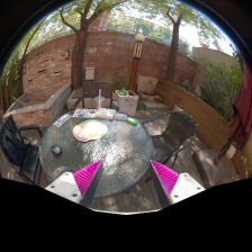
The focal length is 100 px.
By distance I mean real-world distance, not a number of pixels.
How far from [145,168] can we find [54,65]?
3.876 m

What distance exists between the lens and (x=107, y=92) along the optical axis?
1.463m

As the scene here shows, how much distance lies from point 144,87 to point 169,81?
1027 millimetres

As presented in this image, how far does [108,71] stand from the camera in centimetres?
319.4

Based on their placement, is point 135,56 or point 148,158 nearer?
point 148,158

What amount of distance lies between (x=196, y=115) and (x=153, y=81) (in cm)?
225.2

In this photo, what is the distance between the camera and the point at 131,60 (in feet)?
10.176

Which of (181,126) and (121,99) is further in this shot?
(121,99)

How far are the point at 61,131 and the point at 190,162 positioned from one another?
6.336 ft

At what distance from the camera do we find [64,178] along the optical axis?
0.082m

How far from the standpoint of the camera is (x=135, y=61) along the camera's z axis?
204.7cm

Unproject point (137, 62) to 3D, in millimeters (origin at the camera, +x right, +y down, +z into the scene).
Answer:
(289, -1574, 2075)

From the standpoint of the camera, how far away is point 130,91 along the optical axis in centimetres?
237.0

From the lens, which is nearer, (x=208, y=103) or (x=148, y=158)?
(x=148, y=158)

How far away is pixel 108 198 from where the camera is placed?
0.866m

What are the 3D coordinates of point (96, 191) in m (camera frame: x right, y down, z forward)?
(-0.129, 0.285, 0.339)

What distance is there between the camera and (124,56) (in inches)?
116.93
